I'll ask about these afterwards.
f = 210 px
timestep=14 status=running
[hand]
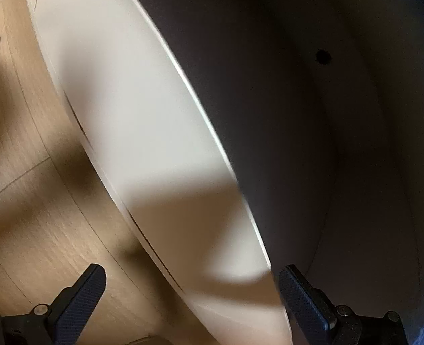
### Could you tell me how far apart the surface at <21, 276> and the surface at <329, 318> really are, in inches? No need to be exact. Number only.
15

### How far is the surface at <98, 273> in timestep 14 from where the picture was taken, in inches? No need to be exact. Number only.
3

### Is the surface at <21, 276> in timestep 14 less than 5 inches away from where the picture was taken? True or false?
False

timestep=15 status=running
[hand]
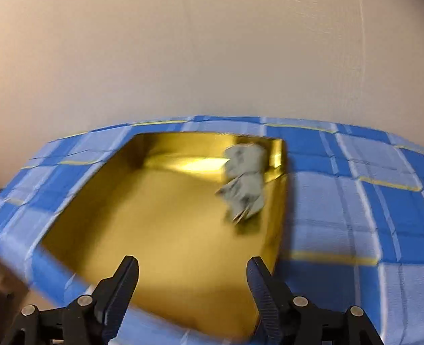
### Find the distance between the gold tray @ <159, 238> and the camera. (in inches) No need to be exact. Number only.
11

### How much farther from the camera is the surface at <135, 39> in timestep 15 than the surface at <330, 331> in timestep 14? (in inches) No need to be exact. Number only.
14

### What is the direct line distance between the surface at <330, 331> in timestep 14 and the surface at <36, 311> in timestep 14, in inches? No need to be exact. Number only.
5

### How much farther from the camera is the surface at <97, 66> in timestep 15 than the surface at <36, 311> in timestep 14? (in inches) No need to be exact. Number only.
17

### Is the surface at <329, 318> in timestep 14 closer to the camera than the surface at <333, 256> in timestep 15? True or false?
True

